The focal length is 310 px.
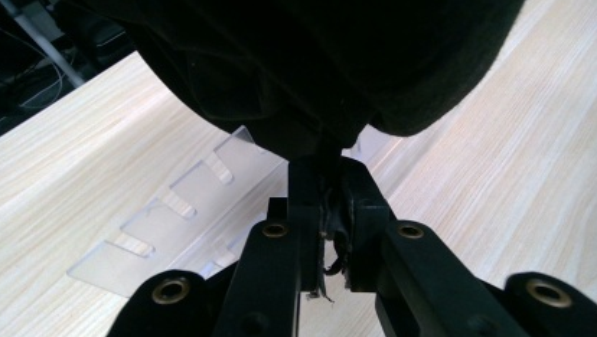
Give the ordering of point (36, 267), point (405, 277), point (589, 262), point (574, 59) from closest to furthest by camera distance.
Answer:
1. point (405, 277)
2. point (589, 262)
3. point (36, 267)
4. point (574, 59)

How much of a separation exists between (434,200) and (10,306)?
0.350 meters

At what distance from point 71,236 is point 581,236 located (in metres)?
0.407

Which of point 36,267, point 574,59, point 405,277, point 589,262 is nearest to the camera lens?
point 405,277

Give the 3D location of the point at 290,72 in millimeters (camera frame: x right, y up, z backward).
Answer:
(-2, 20, -64)

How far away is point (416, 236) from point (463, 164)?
0.723ft

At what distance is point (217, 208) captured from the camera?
255mm

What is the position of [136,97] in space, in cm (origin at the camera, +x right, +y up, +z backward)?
(-20.2, 8.9, -38.6)

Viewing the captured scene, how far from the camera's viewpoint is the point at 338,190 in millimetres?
101

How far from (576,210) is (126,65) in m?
0.521

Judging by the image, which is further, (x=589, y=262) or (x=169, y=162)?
(x=169, y=162)

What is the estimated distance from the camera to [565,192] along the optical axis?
0.771 feet

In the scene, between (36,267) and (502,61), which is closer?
(36,267)

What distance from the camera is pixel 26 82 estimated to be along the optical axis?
155.1 cm

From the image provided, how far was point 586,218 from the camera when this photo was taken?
0.222 metres

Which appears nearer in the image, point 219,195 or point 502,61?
point 219,195

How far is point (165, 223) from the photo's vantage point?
0.217 m

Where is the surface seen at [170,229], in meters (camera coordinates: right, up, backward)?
(-0.092, -0.044, -0.225)

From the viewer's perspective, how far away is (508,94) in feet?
0.980

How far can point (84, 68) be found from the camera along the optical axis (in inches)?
54.08

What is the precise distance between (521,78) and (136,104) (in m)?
0.425

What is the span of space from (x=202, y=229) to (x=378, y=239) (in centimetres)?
20.2

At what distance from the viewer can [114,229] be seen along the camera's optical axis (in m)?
0.277
